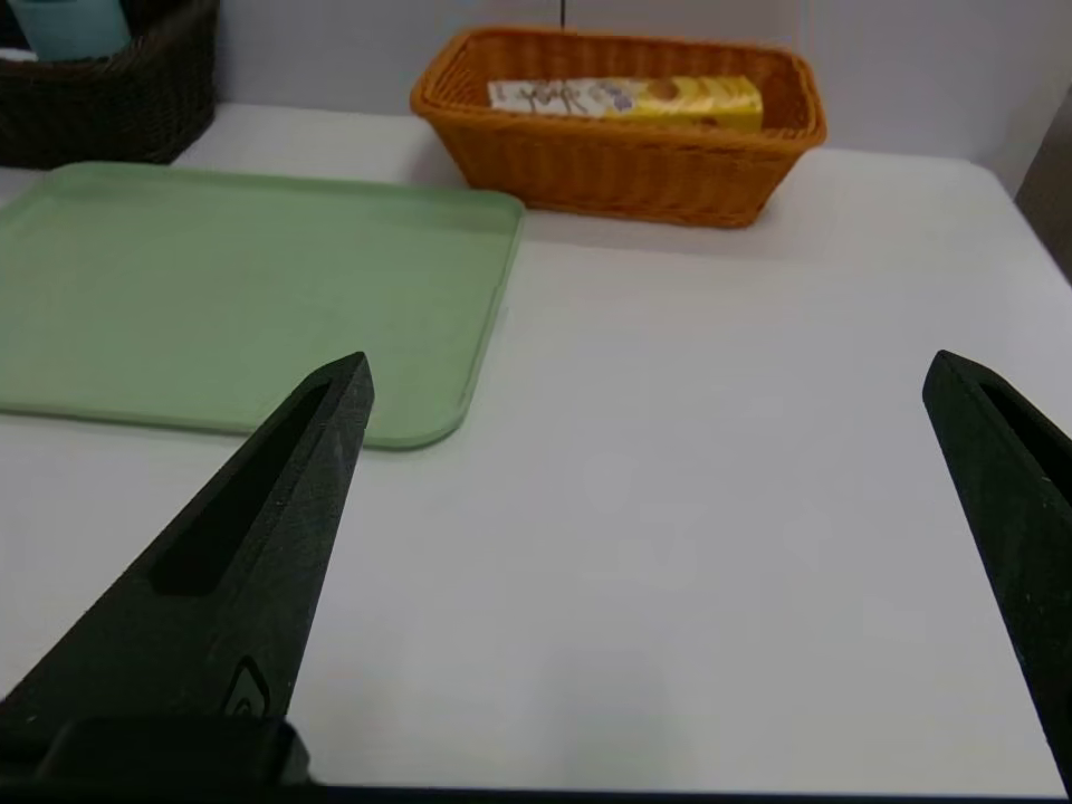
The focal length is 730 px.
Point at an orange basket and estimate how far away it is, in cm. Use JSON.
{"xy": [694, 176], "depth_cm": 51.5}
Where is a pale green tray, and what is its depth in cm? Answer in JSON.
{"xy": [147, 297], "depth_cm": 45.9}
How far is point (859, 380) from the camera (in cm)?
43.4
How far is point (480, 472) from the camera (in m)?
0.369
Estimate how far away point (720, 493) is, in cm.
36.6
